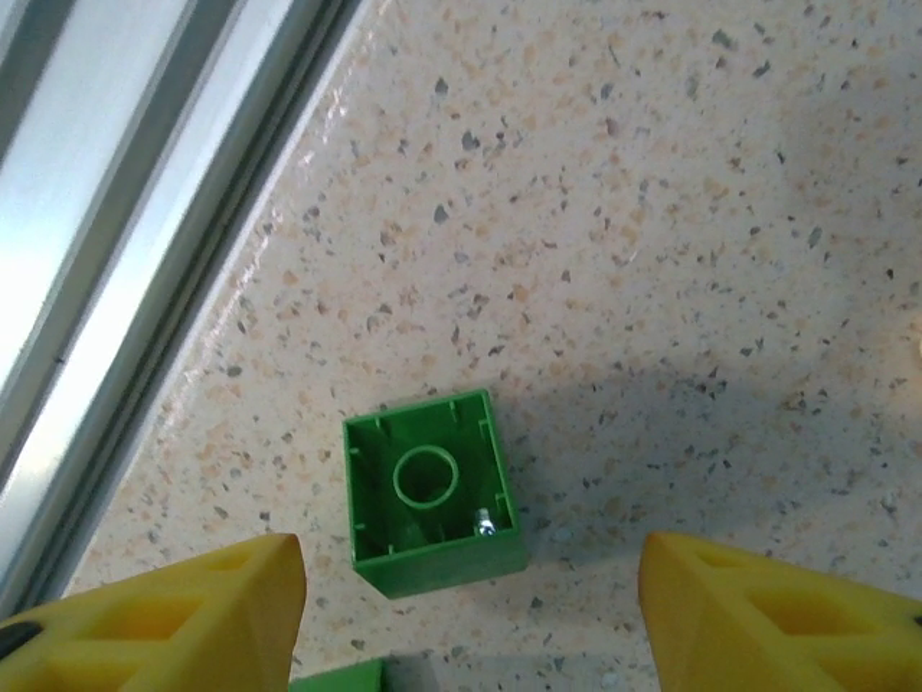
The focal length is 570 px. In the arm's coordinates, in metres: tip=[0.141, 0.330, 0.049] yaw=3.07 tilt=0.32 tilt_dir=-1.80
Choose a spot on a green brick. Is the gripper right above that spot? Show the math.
Green brick: pixel (430, 490)
Going straight down, the gripper lands at: (465, 508)
Gap right in the image: about -0.007 m
Gap up in the image: about 0.000 m
Image right, in the arm's axes = (cos(yaw), sin(yaw)) = (cos(3.07), sin(3.07)) = (-0.997, 0.072)
Image up, in the arm's axes = (-sin(yaw), cos(yaw)) = (-0.072, -0.997)
Move = gap right * image right + gap up * image up = -0.007 * (-0.997, 0.072) + 0.000 * (-0.072, -0.997) = (0.007, -0.001) m
Target = tip + move = (0.141, 0.330) + (0.007, -0.001) = (0.148, 0.329) m
Distance to move = sqrt(0.007^2 + (-0.001)^2) = 0.007 m
Lined up (within 0.02 m)? 0.007 < 0.02, so yes
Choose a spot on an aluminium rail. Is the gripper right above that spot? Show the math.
Aluminium rail: pixel (130, 173)
Going straight down, the gripper lands at: (465, 508)
Gap right in the image: about -0.069 m
Gap up in the image: about 0.069 m
Image right, in the arm's axes = (cos(yaw), sin(yaw)) = (cos(3.07), sin(3.07)) = (-0.997, 0.072)
Image up, in the arm's axes = (-sin(yaw), cos(yaw)) = (-0.072, -0.997)
Move = gap right * image right + gap up * image up = -0.069 * (-0.997, 0.072) + 0.069 * (-0.072, -0.997) = (0.064, -0.074) m
Target = tip + move = (0.141, 0.330) + (0.064, -0.074) = (0.205, 0.256) m
Distance to move = sqrt(0.064^2 + (-0.074)^2) = 0.098 m
Lined up (within 0.02 m)? 0.098 >= 0.02, so no
